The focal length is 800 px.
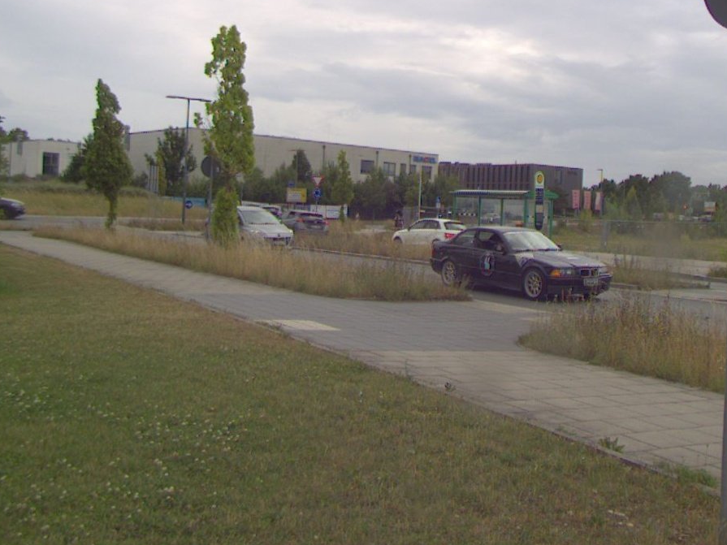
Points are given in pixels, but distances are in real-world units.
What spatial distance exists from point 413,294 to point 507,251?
113 inches

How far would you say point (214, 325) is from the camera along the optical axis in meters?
8.65

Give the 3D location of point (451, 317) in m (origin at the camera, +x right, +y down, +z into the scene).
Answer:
(1.25, 0.61, 11.39)

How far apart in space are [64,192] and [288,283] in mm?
45608

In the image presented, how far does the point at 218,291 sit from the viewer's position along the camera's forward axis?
12823 mm

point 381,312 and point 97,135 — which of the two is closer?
point 381,312

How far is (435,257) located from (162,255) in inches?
294

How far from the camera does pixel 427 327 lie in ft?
33.9

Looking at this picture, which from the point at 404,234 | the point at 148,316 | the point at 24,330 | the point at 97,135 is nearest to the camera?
the point at 24,330

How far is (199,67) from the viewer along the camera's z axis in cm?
2078

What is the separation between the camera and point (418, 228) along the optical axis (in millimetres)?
30723

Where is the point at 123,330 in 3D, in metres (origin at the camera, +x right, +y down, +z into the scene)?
(-2.34, 0.53, 7.99)

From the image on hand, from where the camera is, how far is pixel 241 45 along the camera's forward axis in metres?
21.1

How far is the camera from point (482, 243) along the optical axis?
654 inches

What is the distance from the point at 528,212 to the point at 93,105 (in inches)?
677

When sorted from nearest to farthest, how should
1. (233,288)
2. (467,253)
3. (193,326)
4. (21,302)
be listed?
(193,326) < (21,302) < (233,288) < (467,253)

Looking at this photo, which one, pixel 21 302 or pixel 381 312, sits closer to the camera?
pixel 21 302

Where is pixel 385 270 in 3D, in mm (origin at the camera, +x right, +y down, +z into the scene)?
(396, -45, 14355)

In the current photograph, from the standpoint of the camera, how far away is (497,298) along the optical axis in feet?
47.3

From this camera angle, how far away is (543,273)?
1563 centimetres

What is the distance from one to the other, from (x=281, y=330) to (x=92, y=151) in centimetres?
2375

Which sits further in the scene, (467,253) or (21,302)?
(467,253)

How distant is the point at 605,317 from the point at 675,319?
851 millimetres
